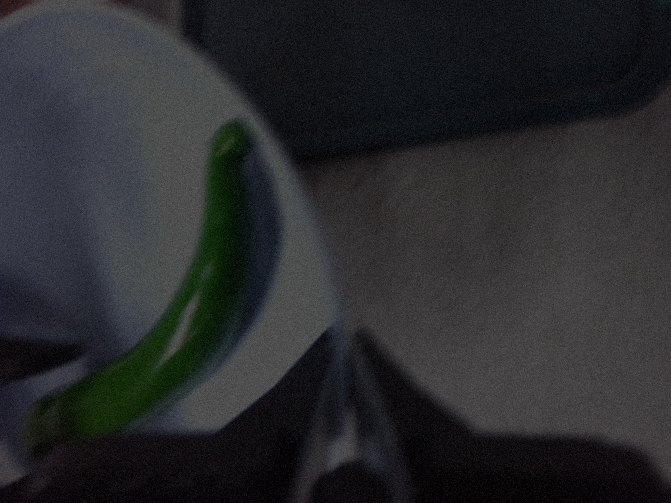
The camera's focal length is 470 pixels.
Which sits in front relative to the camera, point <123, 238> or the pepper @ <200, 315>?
the pepper @ <200, 315>
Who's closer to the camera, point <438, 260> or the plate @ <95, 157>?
the plate @ <95, 157>
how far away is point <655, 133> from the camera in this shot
about 18.9 cm
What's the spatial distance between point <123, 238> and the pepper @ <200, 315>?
about 5.4 cm
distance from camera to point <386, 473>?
about 8.4 cm
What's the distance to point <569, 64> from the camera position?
about 20.1 cm
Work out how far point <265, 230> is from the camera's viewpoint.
about 15.2 cm
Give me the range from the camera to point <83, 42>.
about 15.0 cm
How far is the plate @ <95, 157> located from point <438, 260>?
about 15.6 cm
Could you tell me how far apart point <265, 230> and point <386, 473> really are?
about 8.8 cm
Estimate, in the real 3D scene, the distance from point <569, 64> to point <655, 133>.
about 4.5 cm
